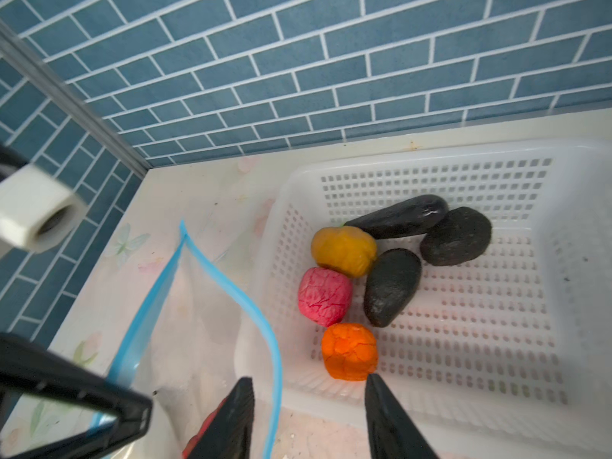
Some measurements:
Compute the norm of the vector from pixel (504, 386) to the basket at (587, 279). Answer in a sentence.
Between pixel (504, 386) and the basket at (587, 279), the distance is 127 mm.

Compute the norm of the vector from pixel (82, 127) to pixel (388, 146). Answer in a sentence.
Between pixel (82, 127) and pixel (388, 146), the distance is 684 mm.

Compute the norm of the vector from pixel (245, 124) to pixel (596, 195). Answer in a sentence.
Between pixel (245, 124) and pixel (596, 195), the distance is 549 mm.

Compute the norm of the vector from pixel (311, 80) to pixel (528, 258). Answer in a sentence.
Between pixel (311, 80) and pixel (528, 258), the distance is 406 mm.

What depth does the camera see pixel (528, 258) at? Answer in a sentence.
In this image, the depth of pixel (528, 258) is roughly 310 mm.

If I'm looking through this camera, how far away is pixel (504, 386)? Answer in a sentence.
The image puts pixel (504, 386) at a depth of 257 mm.

what is distance of the basket at (587, 279) to the camera
Answer in a sentence.
As far as I can tell, the basket at (587, 279) is 250 mm from the camera.

Pixel (596, 195) or pixel (388, 146): which one is nearer the camera? Answer in a sentence.
Of pixel (596, 195) and pixel (388, 146), the shallower in depth is pixel (596, 195).

